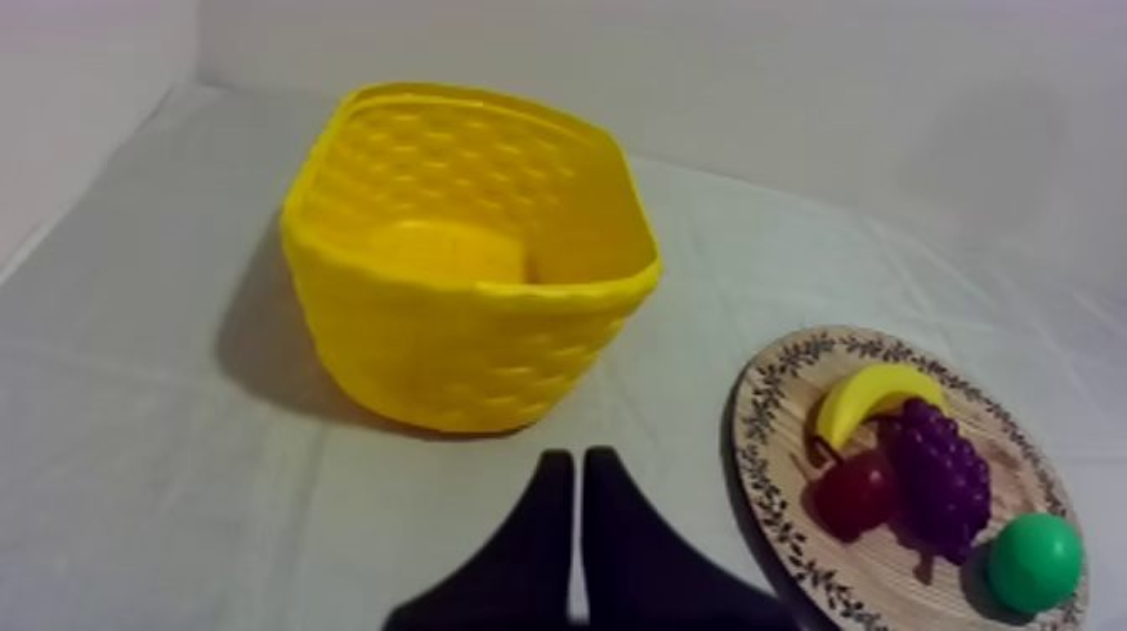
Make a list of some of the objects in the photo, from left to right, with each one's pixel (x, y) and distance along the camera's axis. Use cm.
- yellow plastic basket: [458, 257], 47.3 cm
- red cherry: [857, 495], 33.5 cm
- yellow banana: [874, 390], 41.4 cm
- round wooden plate: [881, 581], 32.8 cm
- purple grape bunch: [945, 484], 34.2 cm
- green ball: [1035, 564], 30.0 cm

